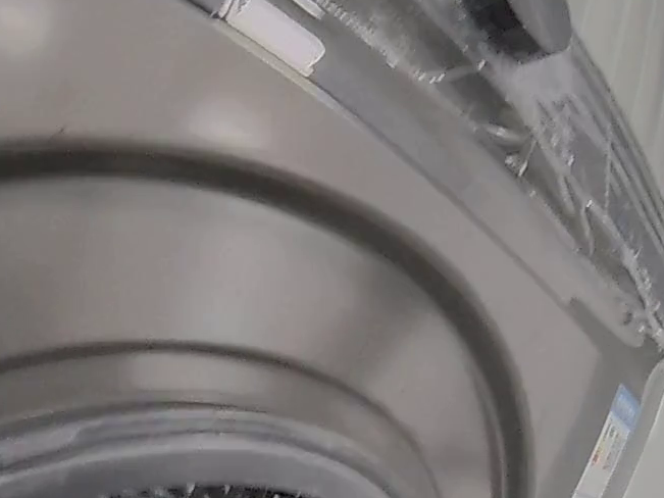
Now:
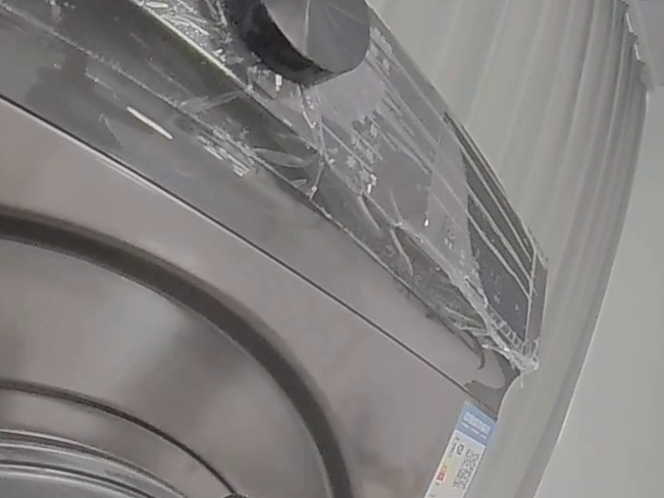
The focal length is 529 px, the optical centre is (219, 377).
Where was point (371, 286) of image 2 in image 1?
[560, 264]
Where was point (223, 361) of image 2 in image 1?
[434, 337]
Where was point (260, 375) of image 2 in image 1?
[462, 351]
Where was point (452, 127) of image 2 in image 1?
[616, 108]
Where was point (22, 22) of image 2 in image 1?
out of view
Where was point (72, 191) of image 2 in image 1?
[332, 154]
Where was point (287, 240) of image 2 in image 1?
[500, 215]
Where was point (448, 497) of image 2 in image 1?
[595, 481]
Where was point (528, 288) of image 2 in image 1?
out of view
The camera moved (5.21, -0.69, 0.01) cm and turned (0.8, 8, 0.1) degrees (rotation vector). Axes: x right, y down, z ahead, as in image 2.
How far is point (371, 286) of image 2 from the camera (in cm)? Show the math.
Same point in image 1: (560, 264)
Lens distortion: too large to triangulate
Depth ≈ 22.2 cm
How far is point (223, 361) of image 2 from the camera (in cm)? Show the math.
Same point in image 1: (434, 337)
Lens distortion: too large to triangulate
Depth ≈ 19.6 cm
